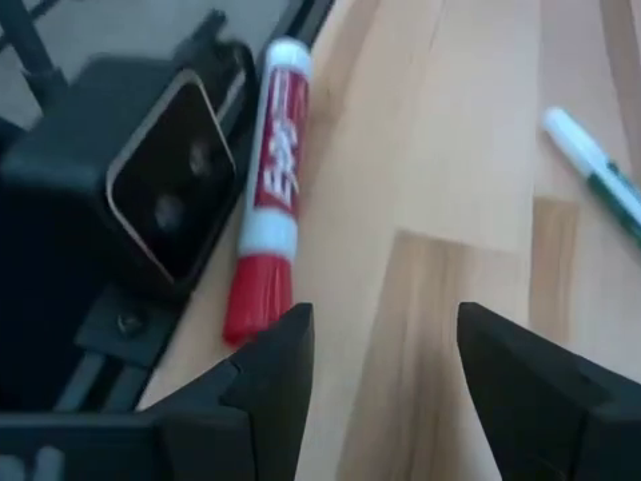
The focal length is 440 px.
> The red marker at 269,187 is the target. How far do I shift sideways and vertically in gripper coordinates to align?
3.3 cm left, 2.6 cm up
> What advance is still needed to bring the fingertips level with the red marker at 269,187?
3.2 cm
